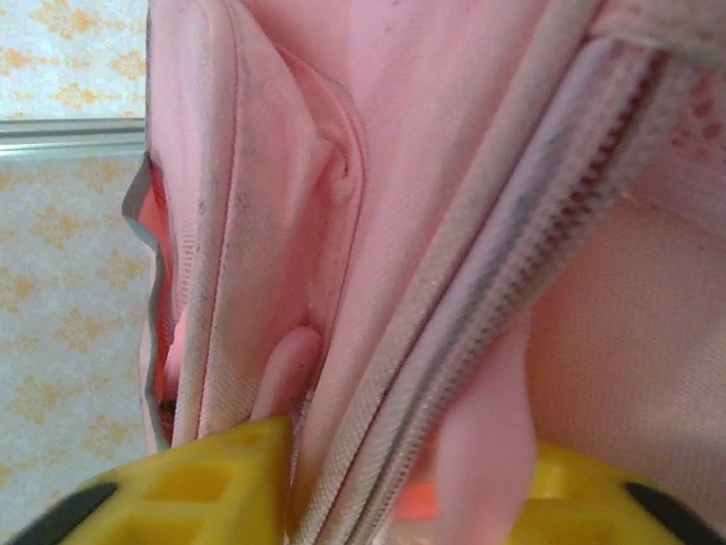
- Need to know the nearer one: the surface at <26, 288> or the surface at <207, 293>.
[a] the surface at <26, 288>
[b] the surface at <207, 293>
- [b] the surface at <207, 293>
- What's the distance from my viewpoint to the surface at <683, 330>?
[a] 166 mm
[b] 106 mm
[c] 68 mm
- [c] 68 mm
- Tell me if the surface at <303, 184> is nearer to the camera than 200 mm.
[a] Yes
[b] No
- [a] Yes
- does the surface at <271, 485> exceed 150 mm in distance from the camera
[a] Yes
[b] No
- [b] No
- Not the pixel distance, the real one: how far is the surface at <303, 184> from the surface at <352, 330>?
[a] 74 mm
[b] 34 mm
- [b] 34 mm
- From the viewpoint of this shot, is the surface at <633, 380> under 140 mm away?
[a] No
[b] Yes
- [b] Yes
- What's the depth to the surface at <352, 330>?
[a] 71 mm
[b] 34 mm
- [a] 71 mm
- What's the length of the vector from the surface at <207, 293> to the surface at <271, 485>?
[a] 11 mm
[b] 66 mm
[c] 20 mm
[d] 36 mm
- [d] 36 mm
